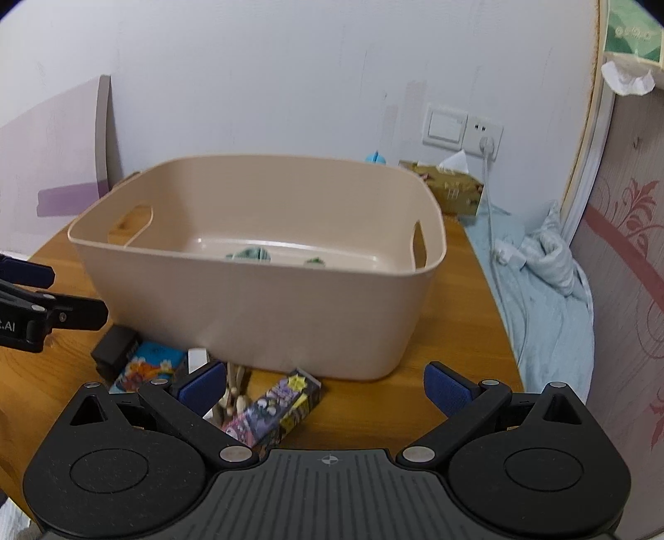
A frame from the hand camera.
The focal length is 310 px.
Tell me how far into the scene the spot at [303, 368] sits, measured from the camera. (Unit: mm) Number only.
227
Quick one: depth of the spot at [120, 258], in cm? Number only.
16.8
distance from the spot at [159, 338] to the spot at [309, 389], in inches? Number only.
5.2
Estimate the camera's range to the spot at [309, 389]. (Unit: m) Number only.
0.210
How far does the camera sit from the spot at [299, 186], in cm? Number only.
33.3
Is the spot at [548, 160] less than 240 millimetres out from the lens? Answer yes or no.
No
